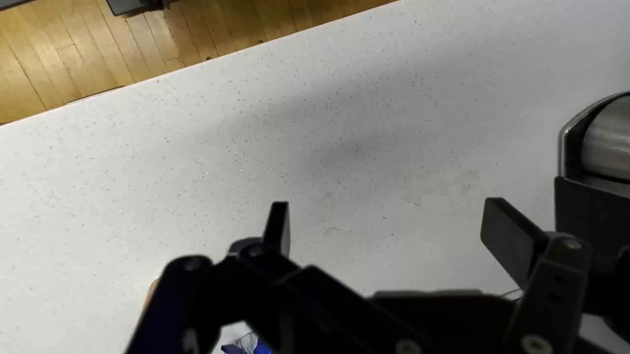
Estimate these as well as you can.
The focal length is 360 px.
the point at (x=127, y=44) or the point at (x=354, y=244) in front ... the point at (x=354, y=244)
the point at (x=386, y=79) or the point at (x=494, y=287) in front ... the point at (x=386, y=79)
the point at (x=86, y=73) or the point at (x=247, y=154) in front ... the point at (x=247, y=154)
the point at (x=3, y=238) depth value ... 46 cm
